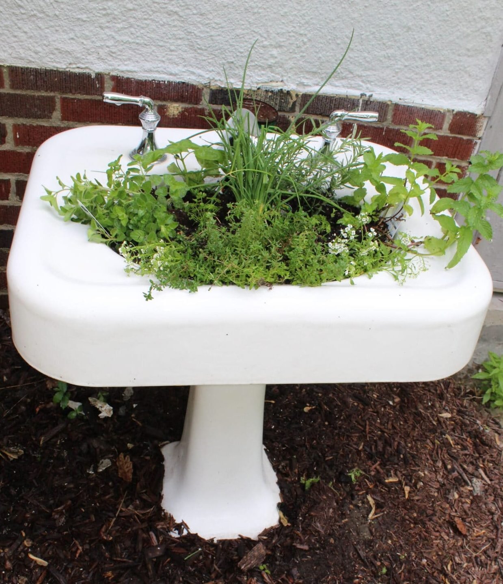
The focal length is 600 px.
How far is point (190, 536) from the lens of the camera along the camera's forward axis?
4.17ft

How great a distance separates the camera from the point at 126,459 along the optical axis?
1396mm

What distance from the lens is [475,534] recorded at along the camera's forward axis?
4.63ft

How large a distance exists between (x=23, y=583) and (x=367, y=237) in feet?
3.11

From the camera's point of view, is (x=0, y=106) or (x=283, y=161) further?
(x=0, y=106)

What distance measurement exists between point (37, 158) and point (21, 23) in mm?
458

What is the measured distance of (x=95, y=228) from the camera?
90 centimetres

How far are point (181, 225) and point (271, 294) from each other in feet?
0.88

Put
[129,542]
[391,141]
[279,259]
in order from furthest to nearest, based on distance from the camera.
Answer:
1. [391,141]
2. [129,542]
3. [279,259]

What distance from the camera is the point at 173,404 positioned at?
5.19 feet

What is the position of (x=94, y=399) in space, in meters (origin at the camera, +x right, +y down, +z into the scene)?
(-0.41, 0.28, 1.56)

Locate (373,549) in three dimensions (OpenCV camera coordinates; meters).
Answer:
(0.27, 0.57, 1.32)

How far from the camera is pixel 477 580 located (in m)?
1.31

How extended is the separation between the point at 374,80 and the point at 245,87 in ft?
1.04

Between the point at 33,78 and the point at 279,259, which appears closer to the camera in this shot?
the point at 279,259

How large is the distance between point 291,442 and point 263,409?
33 centimetres

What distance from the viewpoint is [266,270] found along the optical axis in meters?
0.82

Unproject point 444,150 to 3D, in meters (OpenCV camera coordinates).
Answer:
(0.51, -0.37, 1.58)

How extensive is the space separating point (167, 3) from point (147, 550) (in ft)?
3.85

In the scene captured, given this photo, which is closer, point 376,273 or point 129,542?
point 376,273

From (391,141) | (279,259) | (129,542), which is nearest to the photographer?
(279,259)

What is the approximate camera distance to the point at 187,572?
122cm

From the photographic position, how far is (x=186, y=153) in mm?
1223
